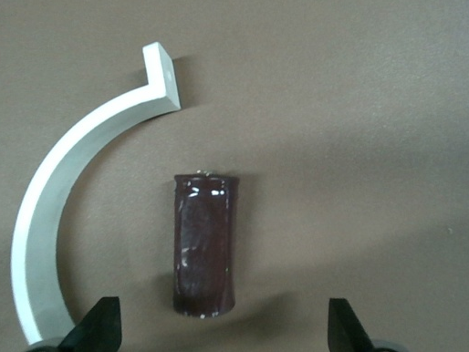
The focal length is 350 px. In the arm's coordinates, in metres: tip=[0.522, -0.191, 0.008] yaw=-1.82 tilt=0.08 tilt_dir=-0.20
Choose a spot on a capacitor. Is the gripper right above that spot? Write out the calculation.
Capacitor: pixel (205, 243)
Spot straight below the gripper: (224, 318)
Offset right in the picture ≈ -0.007 m
Offset up in the picture ≈ 0.035 m
Picture right, in the arm's axes = (cos(yaw), sin(yaw)) = (cos(-1.82), sin(-1.82)) = (-0.247, -0.969)
Picture up, in the arm's axes = (-sin(yaw), cos(yaw)) = (0.969, -0.247)
Move = offset right × picture right + offset up × picture up = -0.007 × (-0.247, -0.969) + 0.035 × (0.969, -0.247) = (0.036, -0.002) m
Goal = tip + move = (0.522, -0.191) + (0.036, -0.002) = (0.558, -0.193) m
Distance to move = √(0.036² + (-0.002)²) = 0.036 m
Lined up (within 0.02 m)? 0.036 ≥ 0.02, so no
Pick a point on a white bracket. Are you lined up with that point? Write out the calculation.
White bracket: pixel (52, 217)
Spot straight below the gripper: (224, 318)
Offset right in the picture ≈ -0.082 m
Offset up in the picture ≈ 0.048 m
Picture right, in the arm's axes = (cos(yaw), sin(yaw)) = (cos(-1.82), sin(-1.82)) = (-0.247, -0.969)
Picture up, in the arm's axes = (-sin(yaw), cos(yaw)) = (0.969, -0.247)
Move = offset right × picture right + offset up × picture up = -0.082 × (-0.247, -0.969) + 0.048 × (0.969, -0.247) = (0.067, 0.068) m
Goal = tip + move = (0.522, -0.191) + (0.067, 0.068) = (0.589, -0.123) m
Distance to move = √(0.067² + 0.068²) = 0.095 m
Lined up (within 0.02 m)? 0.095 ≥ 0.02, so no
